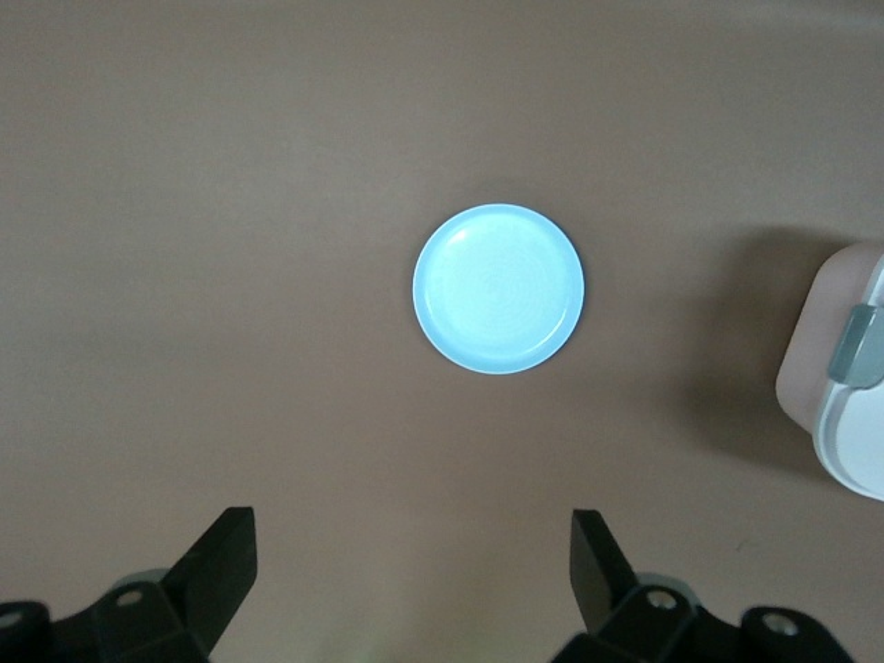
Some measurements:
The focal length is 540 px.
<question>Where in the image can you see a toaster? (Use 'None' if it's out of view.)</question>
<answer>None</answer>
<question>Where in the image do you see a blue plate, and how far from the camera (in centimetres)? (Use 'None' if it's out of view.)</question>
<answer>x=497, y=289, 59.8 cm</answer>
